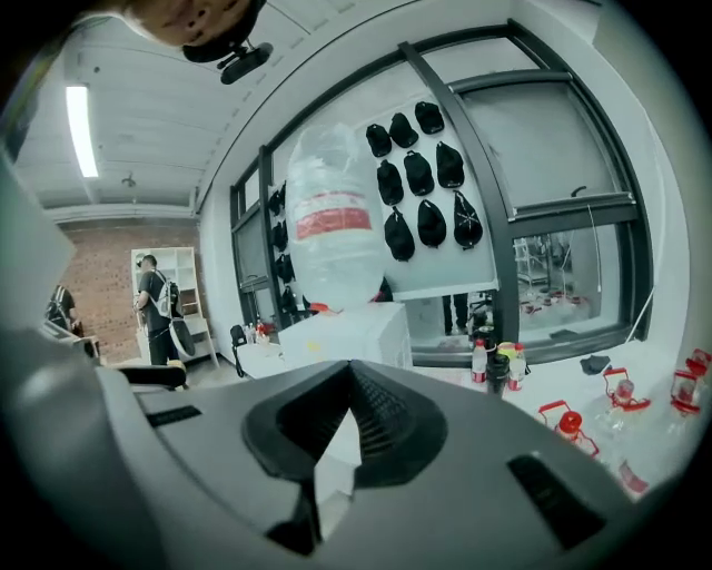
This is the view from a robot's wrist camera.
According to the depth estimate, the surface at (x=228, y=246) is 1.94 metres from the camera.
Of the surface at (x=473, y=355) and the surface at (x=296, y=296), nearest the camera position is the surface at (x=473, y=355).
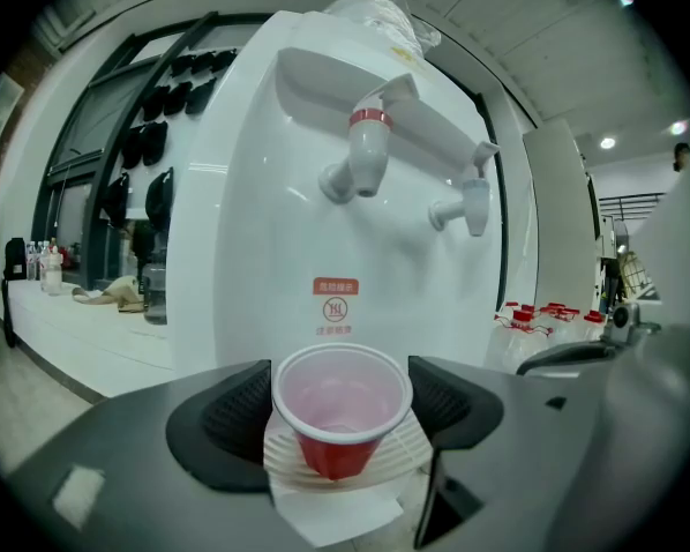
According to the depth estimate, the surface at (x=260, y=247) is 0.10 metres from the camera.
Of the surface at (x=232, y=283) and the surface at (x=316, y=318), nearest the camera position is the surface at (x=232, y=283).
